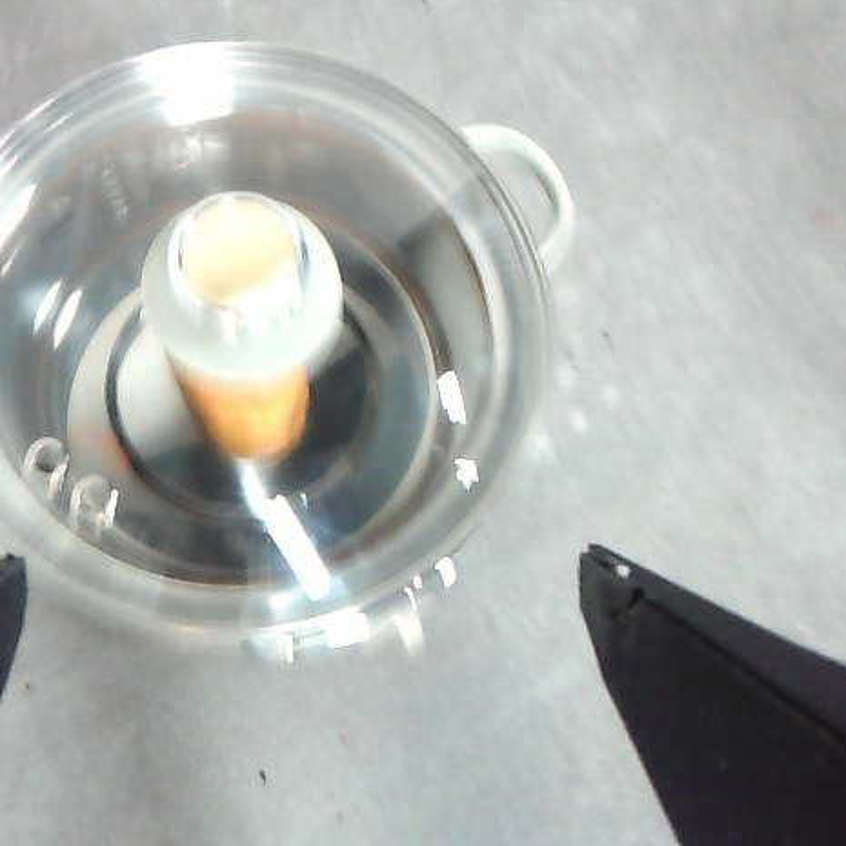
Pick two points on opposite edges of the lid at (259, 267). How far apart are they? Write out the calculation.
True span ≈ 24.0 cm
Edges: (102, 604), (351, 70)
Span in the image = √((351 − 102)² + (604 − 70)²) = 589 px
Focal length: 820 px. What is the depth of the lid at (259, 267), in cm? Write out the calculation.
Depth = focal length × true span / span in the image = 820 × 24.0 / 589 = 33.4 cm
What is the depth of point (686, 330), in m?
0.483
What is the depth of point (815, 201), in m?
0.507
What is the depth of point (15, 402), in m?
0.336
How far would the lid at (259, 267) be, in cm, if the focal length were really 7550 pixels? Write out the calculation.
Depth = focal length × true span / span in the image = 7550 × 24.0 / 589 = 307.6 cm
